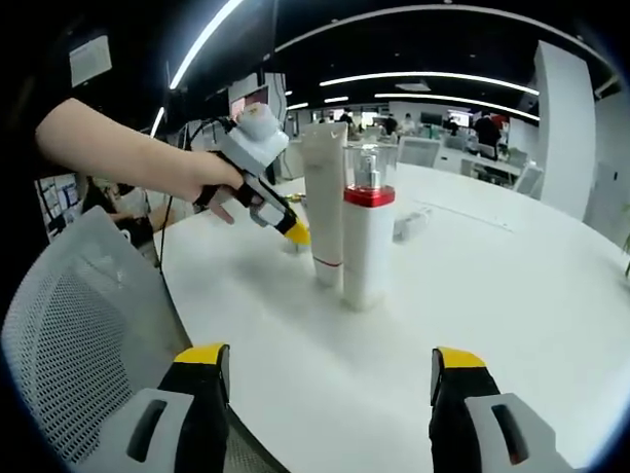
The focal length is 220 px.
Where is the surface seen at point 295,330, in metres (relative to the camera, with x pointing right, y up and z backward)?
(-0.021, -0.097, -0.209)

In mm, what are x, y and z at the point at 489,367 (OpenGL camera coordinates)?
(169, -125, -129)

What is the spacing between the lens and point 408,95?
13.849ft

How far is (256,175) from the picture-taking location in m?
0.249

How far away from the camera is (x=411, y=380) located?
5.64 inches

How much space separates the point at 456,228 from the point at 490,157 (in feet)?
9.626

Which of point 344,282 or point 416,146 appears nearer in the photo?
point 344,282

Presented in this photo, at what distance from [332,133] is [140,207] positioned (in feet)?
6.507

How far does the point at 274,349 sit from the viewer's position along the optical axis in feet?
0.620

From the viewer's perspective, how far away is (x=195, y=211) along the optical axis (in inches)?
65.90

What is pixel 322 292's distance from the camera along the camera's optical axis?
0.851ft

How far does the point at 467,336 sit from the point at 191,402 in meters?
0.241

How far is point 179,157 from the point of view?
0.195 meters

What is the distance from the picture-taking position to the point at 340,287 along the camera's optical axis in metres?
0.265

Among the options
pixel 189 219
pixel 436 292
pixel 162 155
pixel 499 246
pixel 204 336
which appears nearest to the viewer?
pixel 162 155

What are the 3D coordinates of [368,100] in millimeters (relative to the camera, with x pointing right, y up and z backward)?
(1283, 3409, -4511)

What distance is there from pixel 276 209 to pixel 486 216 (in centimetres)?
52.2

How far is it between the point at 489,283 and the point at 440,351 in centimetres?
23.7

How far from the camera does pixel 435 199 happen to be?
0.542 metres

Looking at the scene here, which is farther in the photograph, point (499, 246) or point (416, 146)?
point (416, 146)

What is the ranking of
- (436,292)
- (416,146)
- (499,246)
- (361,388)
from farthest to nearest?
(416,146) > (499,246) > (436,292) > (361,388)

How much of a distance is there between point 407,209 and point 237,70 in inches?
29.46

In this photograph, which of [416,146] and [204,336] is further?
[416,146]
